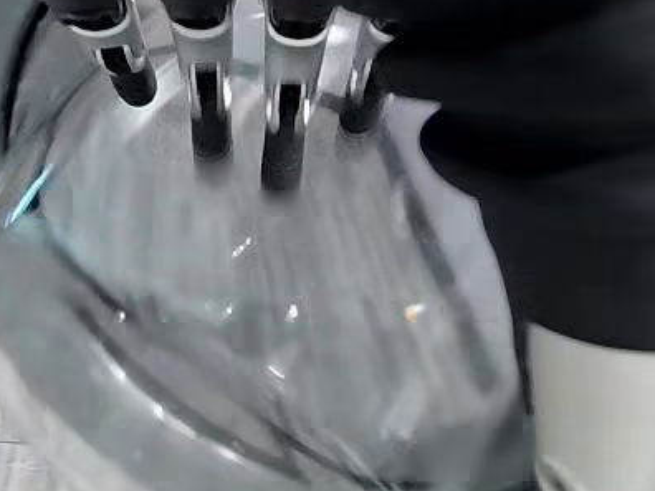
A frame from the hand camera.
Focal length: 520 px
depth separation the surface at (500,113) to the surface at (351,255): 19.6 cm
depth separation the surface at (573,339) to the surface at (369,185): 17.1 cm
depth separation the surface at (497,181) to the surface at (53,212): 17.0 cm
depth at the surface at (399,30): 7.0 cm
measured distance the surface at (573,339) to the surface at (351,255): 18.3 cm
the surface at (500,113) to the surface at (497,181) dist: 0.9 cm
